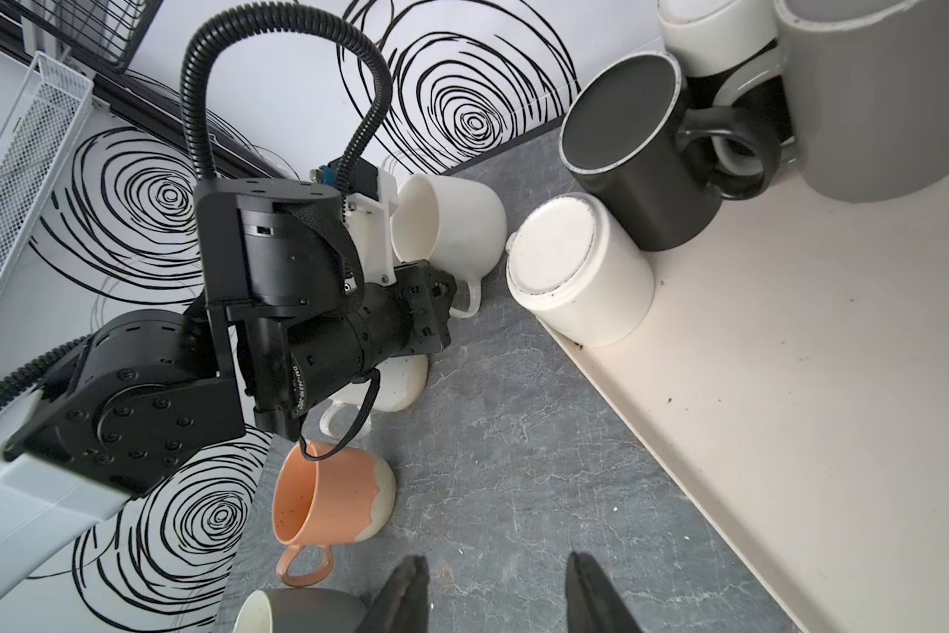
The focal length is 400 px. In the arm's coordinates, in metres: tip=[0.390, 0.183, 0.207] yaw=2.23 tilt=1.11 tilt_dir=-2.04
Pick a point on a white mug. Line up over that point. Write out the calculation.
White mug: pixel (581, 277)
Going straight down, the gripper lands at: (714, 566)
Gap right in the picture ≈ -0.020 m
Gap up in the picture ≈ 0.151 m
Picture right, in the arm's axes = (cos(yaw), sin(yaw)) = (cos(2.23), sin(2.23)) = (-0.612, 0.790)
Picture up, in the arm's axes = (-sin(yaw), cos(yaw)) = (-0.790, -0.612)
Move = gap right × picture right + gap up × picture up = -0.020 × (-0.612, 0.790) + 0.151 × (-0.790, -0.612) = (-0.107, -0.108) m
New position = tip + move = (0.390, 0.183) + (-0.107, -0.108) = (0.283, 0.075) m
Distance to move = √((-0.107)² + (-0.108)²) = 0.152 m
Lined up already (within 0.02 m)? 0.152 ≥ 0.02, so no
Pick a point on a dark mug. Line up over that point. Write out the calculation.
Dark mug: pixel (637, 153)
Going straight down, the gripper lands at: (714, 566)
Gap right in the picture ≈ 0.032 m, ignoring height (the point only appears left of the landing spot because of the viewpoint)
Gap up in the picture ≈ 0.197 m
Picture right, in the arm's axes = (cos(yaw), sin(yaw)) = (cos(2.23), sin(2.23)) = (-0.612, 0.790)
Picture up, in the arm's axes = (-sin(yaw), cos(yaw)) = (-0.790, -0.612)
Move = gap right × picture right + gap up × picture up = 0.032 × (-0.612, 0.790) + 0.197 × (-0.790, -0.612) = (-0.175, -0.095) m
New position = tip + move = (0.390, 0.183) + (-0.175, -0.095) = (0.215, 0.088) m
Distance to move = √((-0.175)² + (-0.095)²) = 0.199 m
Lined up already (within 0.02 m)? 0.199 ≥ 0.02, so no
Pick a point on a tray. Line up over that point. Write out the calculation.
Tray: pixel (843, 376)
Going straight down, the gripper lands at: (714, 566)
Gap right in the picture ≈ 0.085 m
Gap up in the picture ≈ 0.085 m
Picture right, in the arm's axes = (cos(yaw), sin(yaw)) = (cos(2.23), sin(2.23)) = (-0.612, 0.790)
Picture up, in the arm's axes = (-sin(yaw), cos(yaw)) = (-0.790, -0.612)
Move = gap right × picture right + gap up × picture up = 0.085 × (-0.612, 0.790) + 0.085 × (-0.790, -0.612) = (-0.119, 0.015) m
New position = tip + move = (0.390, 0.183) + (-0.119, 0.015) = (0.271, 0.198) m
Distance to move = √((-0.119)² + 0.015²) = 0.120 m
Lined up already (within 0.02 m)? 0.120 ≥ 0.02, so no
